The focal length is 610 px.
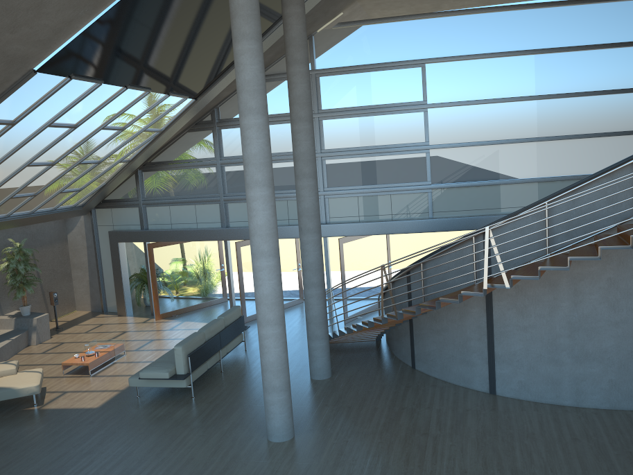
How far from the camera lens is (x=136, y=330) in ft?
48.8

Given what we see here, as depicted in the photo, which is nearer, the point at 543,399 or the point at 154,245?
the point at 543,399

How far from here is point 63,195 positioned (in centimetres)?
1439

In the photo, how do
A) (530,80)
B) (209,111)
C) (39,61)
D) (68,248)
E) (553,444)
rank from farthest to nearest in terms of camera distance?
(68,248) > (209,111) > (530,80) > (39,61) > (553,444)

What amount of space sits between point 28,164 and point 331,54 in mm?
6704

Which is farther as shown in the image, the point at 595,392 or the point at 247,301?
the point at 247,301

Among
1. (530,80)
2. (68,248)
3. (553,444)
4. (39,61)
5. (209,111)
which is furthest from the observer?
(68,248)

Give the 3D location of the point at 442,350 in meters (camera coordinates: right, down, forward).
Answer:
(2.07, 1.85, 10.03)

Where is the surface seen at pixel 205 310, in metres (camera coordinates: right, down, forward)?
(-2.94, 1.93, 16.41)

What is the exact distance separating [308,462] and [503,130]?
8.71 m

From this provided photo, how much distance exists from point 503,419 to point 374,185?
6.72 m

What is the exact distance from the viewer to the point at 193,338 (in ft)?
34.4

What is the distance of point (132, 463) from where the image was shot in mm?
8117

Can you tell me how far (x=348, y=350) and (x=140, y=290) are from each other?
8419mm

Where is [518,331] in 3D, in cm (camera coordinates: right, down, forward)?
(297, 139, 899)

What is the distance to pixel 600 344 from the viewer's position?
8462 mm

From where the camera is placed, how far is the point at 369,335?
1198 cm

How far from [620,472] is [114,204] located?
43.7 feet

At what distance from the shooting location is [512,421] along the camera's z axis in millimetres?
8441

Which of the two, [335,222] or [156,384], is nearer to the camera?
[156,384]

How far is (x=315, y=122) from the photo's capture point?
1401 cm

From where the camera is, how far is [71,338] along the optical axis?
14.6 meters

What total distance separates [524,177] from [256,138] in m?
7.74
